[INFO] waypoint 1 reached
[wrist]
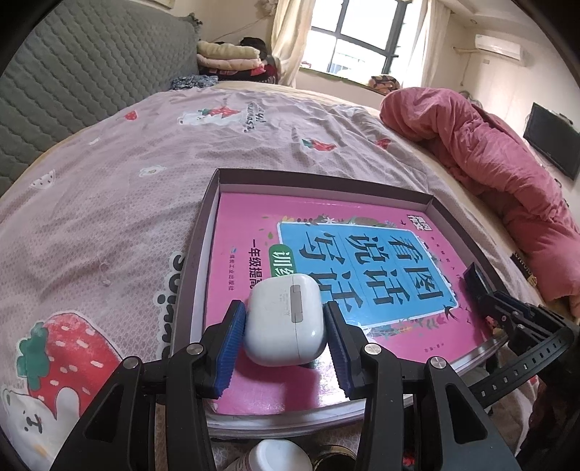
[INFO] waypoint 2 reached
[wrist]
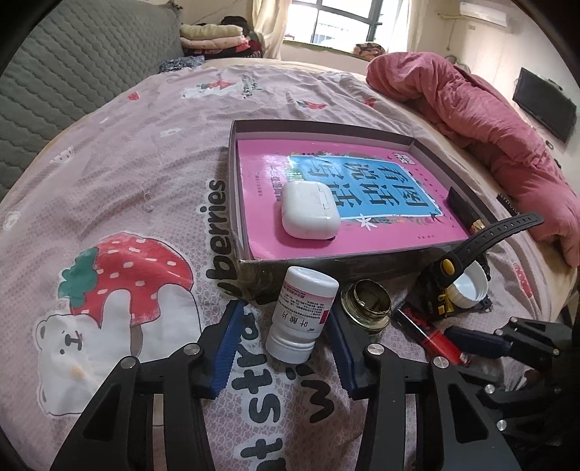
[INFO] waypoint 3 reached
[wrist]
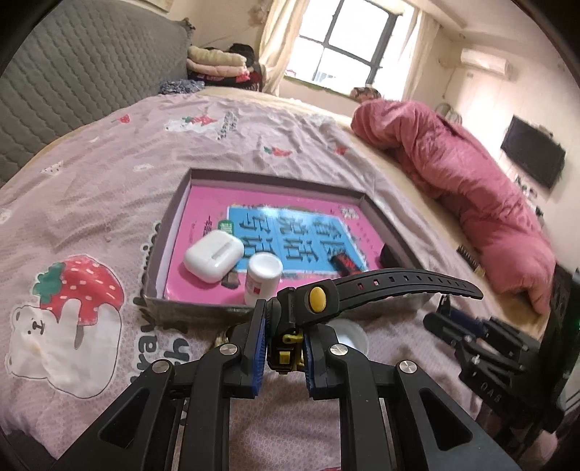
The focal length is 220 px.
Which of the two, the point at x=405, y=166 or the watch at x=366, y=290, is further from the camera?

the point at x=405, y=166

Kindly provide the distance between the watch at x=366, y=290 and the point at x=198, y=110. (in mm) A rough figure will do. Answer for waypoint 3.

787 millimeters

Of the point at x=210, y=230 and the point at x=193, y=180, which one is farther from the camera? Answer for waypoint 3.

the point at x=193, y=180

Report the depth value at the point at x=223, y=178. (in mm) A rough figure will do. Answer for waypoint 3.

316 millimeters

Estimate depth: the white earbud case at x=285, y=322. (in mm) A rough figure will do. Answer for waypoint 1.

103 millimeters

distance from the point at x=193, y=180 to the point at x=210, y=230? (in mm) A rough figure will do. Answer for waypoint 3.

108 millimeters

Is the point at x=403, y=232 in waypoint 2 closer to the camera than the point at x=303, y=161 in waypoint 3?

yes

